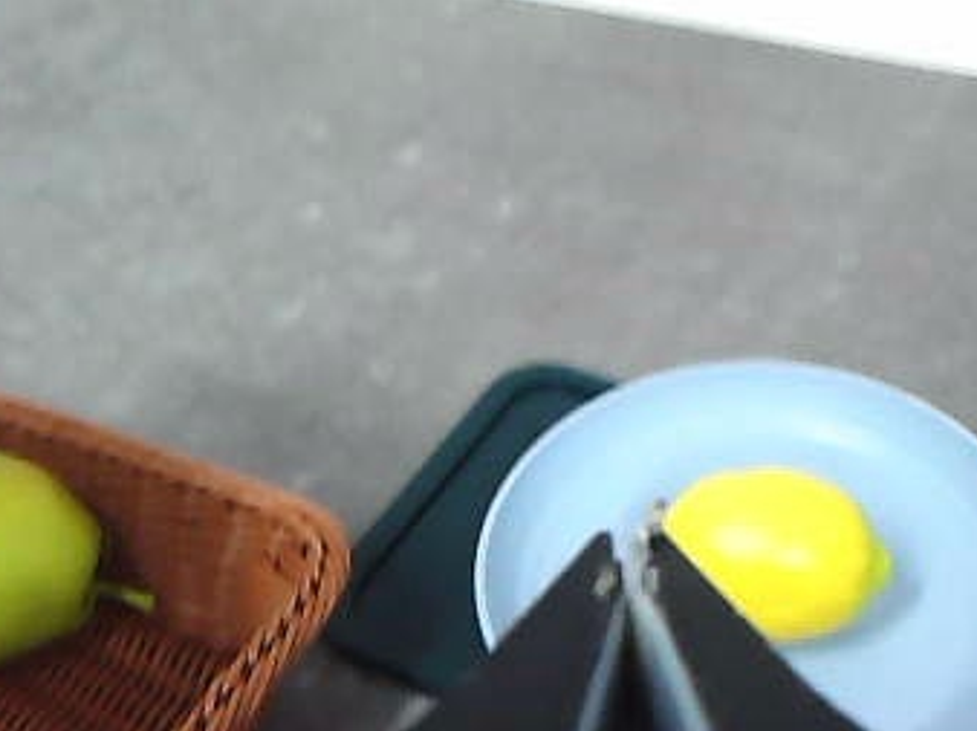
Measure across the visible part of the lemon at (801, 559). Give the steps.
Physical span ~ 6.5 cm
Endpoints: (717, 475), (858, 616)
Span in the image = sqrt((858 - 717)**2 + (616 - 475)**2) = 199 px
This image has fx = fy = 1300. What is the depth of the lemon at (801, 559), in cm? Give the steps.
Distance = focal length * physical span / span in the image = 1300 * 6.5 / 199 = 42.5 cm
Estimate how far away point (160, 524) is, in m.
0.464
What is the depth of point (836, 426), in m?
0.521
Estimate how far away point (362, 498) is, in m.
0.533
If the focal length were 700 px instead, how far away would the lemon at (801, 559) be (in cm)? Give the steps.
Distance = focal length * physical span / span in the image = 700 * 6.5 / 199 = 22.9 cm
